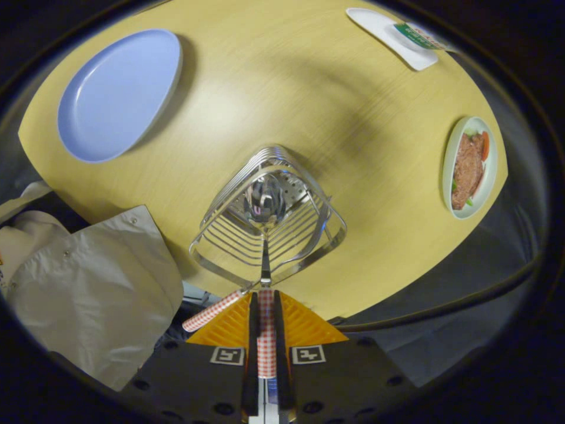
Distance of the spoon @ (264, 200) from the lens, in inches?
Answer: 6.7 inches
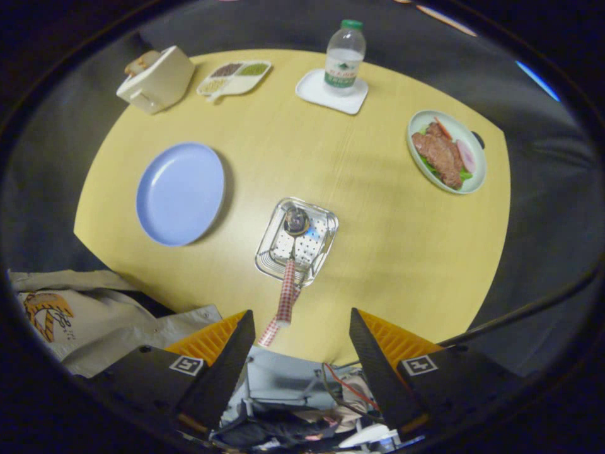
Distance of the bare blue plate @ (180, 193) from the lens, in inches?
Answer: 13.3 inches
